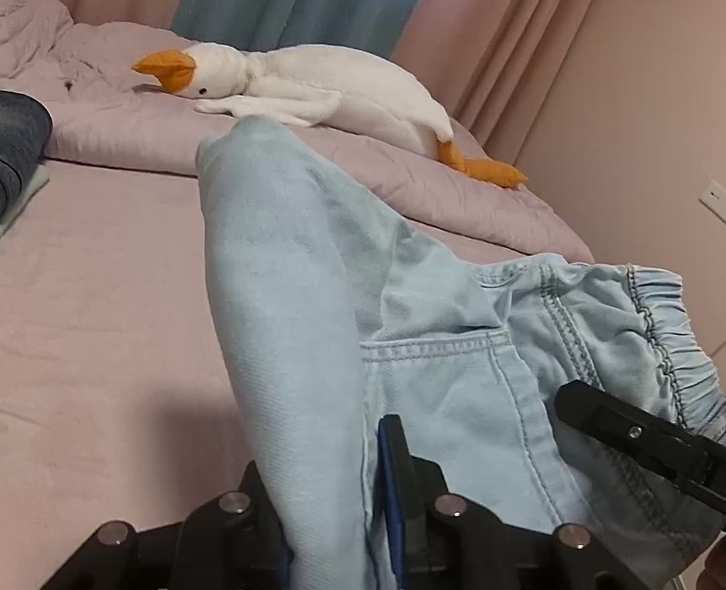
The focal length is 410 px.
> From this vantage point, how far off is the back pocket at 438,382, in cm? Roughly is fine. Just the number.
14
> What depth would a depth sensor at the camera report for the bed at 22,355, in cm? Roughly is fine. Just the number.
24
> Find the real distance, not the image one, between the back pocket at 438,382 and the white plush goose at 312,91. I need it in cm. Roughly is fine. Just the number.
74
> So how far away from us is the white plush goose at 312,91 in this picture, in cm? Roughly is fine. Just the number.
73
